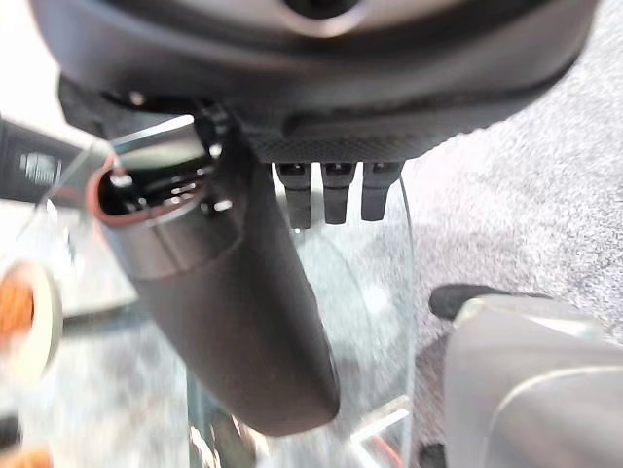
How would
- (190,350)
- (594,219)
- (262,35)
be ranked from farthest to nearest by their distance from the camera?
1. (594,219)
2. (190,350)
3. (262,35)

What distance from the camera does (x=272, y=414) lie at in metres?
0.093

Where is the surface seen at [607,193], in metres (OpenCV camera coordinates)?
(0.504, -0.080, 0.491)

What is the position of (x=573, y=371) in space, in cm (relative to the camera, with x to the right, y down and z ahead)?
(15.5, 7.6, 17.0)

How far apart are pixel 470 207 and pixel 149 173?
0.631m

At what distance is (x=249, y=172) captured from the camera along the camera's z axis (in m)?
0.064

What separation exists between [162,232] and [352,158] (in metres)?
0.051

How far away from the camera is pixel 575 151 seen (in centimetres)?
51.3

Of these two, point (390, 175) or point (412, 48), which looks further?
point (390, 175)

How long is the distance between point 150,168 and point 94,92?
0.015 meters

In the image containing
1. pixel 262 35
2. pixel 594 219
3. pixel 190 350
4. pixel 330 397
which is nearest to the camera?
pixel 262 35

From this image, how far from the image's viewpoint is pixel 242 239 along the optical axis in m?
0.061

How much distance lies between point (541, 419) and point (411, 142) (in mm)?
174

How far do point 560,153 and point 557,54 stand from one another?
630 millimetres

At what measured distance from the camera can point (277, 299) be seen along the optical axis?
0.074 m

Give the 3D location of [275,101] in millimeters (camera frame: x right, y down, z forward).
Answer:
(-6, -26, 56)

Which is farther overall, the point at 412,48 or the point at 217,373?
the point at 217,373

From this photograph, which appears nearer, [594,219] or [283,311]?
[283,311]

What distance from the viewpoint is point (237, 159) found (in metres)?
0.060

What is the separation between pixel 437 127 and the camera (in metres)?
0.064

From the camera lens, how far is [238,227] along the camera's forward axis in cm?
6.0

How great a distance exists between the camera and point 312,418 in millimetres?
105

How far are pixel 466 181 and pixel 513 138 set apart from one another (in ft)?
0.355
